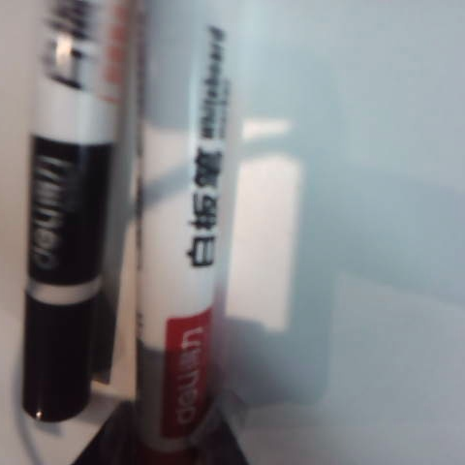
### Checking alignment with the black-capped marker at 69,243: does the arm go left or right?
The answer is left.

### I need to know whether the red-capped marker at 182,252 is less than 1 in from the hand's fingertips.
no

